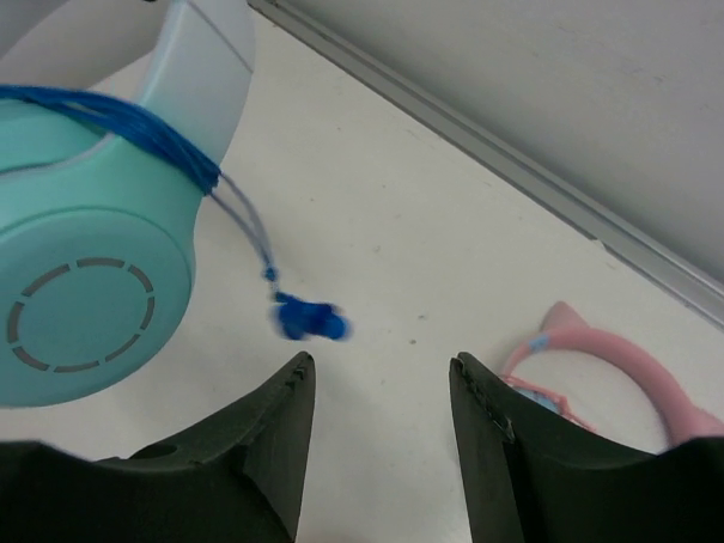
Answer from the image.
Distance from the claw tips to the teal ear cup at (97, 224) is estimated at 9 centimeters.
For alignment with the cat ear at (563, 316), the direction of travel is right.
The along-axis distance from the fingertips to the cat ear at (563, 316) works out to 19 centimeters.
